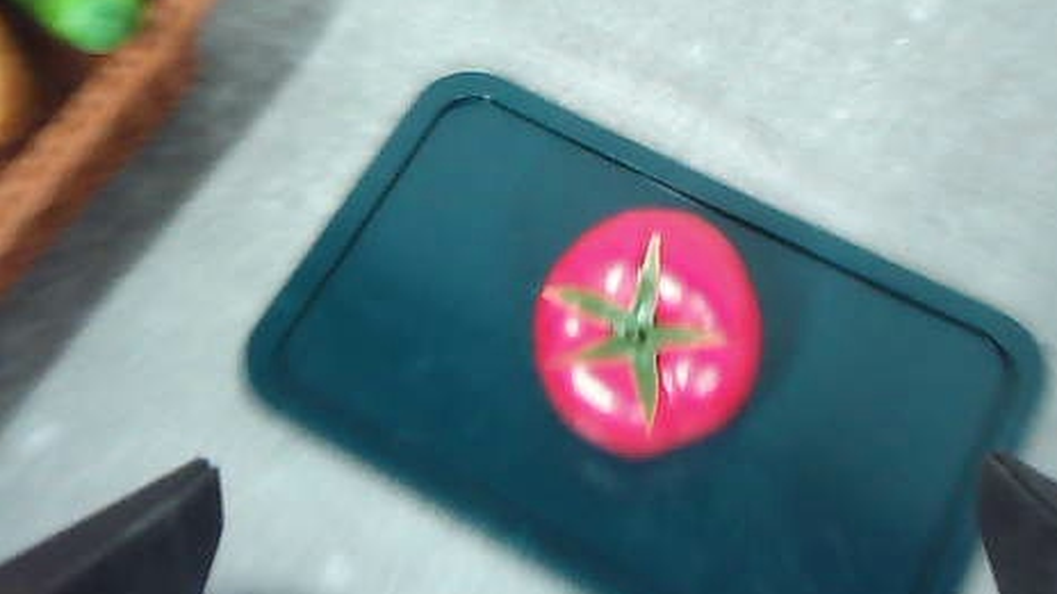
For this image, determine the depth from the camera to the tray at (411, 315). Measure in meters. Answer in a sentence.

The tray at (411, 315) appears at a camera distance of 0.391 m.

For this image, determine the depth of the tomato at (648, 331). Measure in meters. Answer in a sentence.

The tomato at (648, 331) appears at a camera distance of 0.314 m.

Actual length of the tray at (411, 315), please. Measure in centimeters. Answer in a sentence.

Judging from the image, the tray at (411, 315) is about 26.3 cm long.

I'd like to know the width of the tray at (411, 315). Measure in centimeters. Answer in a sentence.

The true width of the tray at (411, 315) is 15.4 cm.

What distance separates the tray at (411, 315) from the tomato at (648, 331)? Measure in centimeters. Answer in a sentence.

The tomato at (648, 331) lies at a distance from the tray at (411, 315) of about 11.6 cm.

